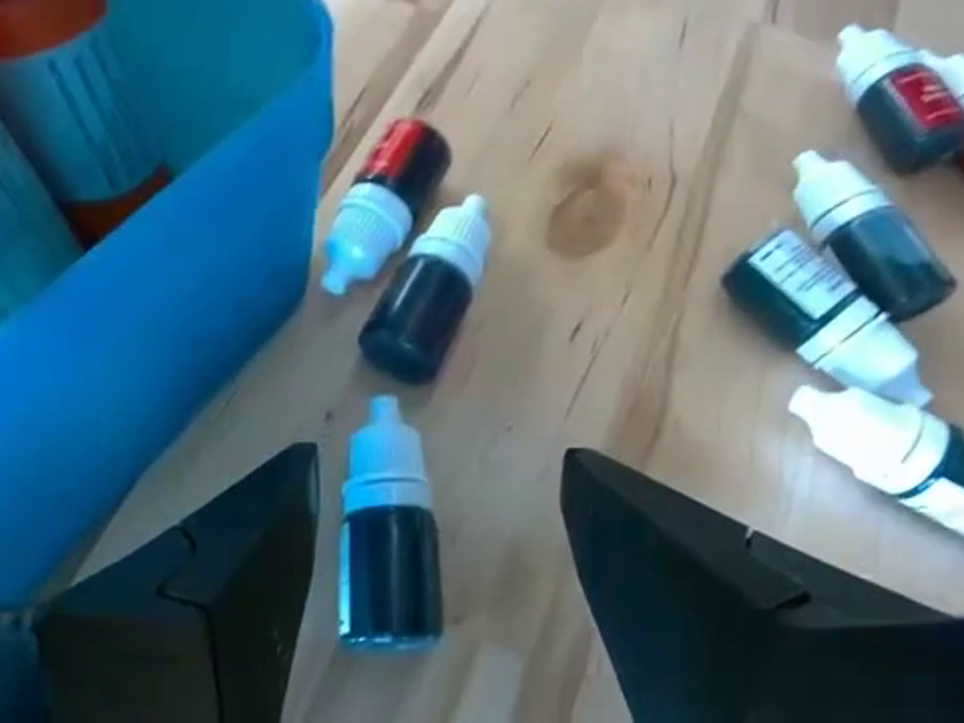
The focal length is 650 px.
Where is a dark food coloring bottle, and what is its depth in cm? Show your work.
Location: (962, 480)
Endpoints: (900, 498), (936, 418)
Span in the image = sqrt((936 - 900)^2 + (498 - 418)^2) = 88 px
True span ≈ 1.8 cm
Depth = focal length * true span / span in the image = 650 * 1.8 / 88 = 13.3 cm
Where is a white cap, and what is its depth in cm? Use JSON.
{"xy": [454, 242], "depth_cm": 14.5}
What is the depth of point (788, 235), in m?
0.148
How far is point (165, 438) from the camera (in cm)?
13.8
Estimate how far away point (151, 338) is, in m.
0.107
